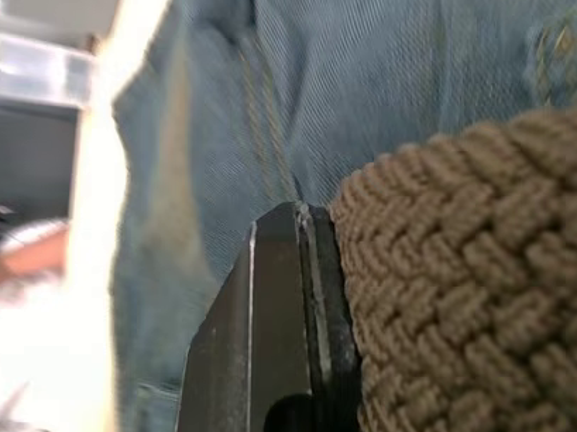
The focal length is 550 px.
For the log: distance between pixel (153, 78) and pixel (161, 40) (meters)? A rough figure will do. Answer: 0.02 m
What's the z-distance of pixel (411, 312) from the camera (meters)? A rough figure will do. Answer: 0.06 m
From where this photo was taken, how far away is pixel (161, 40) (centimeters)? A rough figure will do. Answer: 31 cm
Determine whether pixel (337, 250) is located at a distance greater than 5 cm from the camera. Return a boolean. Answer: true
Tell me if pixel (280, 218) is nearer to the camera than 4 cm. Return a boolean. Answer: false
